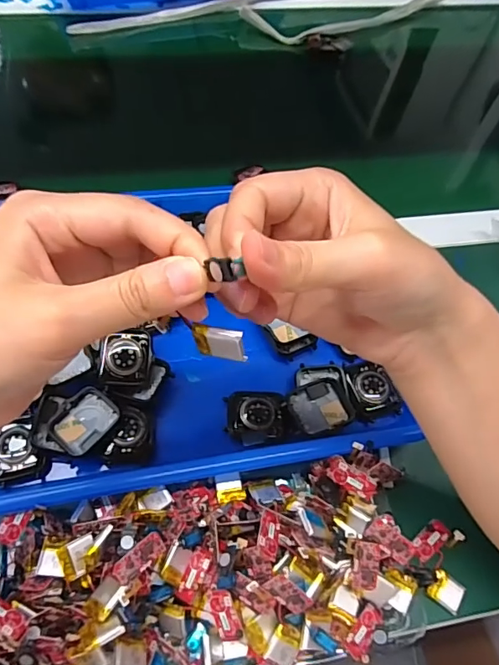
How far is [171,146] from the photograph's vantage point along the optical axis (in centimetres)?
209.4

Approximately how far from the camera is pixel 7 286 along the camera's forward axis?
151 millimetres

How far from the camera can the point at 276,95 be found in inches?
80.10

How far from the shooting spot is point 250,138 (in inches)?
84.38

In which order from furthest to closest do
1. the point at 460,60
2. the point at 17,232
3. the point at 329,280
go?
the point at 460,60 > the point at 329,280 > the point at 17,232

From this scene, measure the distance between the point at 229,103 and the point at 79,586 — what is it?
212.1 cm

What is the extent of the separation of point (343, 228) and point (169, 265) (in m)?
0.077

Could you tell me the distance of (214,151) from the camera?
2.141 m

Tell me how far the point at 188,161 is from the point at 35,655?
6.962ft

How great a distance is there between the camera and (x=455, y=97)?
166.4cm

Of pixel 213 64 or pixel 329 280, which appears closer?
pixel 329 280

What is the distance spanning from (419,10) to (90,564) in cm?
79.9

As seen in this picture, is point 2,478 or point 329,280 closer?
point 329,280

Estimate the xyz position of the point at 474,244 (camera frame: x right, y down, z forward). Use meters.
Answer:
(0.220, -0.087, 0.489)

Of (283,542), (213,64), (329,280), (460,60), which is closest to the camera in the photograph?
(329,280)

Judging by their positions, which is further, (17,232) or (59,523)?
(59,523)

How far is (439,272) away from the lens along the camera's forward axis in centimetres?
19.7

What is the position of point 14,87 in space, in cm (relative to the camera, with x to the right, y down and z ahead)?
(-57.2, -59.4, 113.3)

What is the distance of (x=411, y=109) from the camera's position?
1728 millimetres

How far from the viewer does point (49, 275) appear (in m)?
0.164

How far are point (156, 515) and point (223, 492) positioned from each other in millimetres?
48

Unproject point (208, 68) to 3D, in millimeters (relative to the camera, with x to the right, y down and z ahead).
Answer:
(-174, -1077, 1954)

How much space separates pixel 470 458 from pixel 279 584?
0.122 metres
